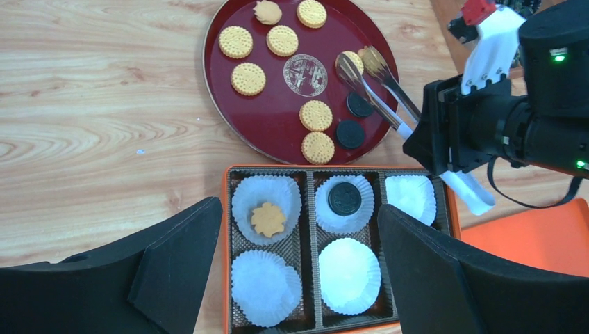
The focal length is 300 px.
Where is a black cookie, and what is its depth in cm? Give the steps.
Position in the image: (344, 197)
Edge pixels: (333, 188), (356, 211)
Apparent size = √((356 - 333)² + (211 - 188)²) = 33 px
Real size ≈ 4.6 cm
Distance = focal length × real size / apparent size = 300 × 4.6 / 33 = 41.8 cm
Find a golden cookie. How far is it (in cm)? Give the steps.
Position in the image: (248, 76)
Edge pixels: (230, 79), (265, 79)
Apparent size = 265 - 230 = 35 px
Real size ≈ 4.8 cm
Distance = focal length × real size / apparent size = 300 × 4.8 / 35 = 41.1 cm
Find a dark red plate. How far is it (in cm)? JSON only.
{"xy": [260, 116], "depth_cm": 42.3}
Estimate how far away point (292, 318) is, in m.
0.365
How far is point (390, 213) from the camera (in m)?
0.130
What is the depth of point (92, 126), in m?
0.362
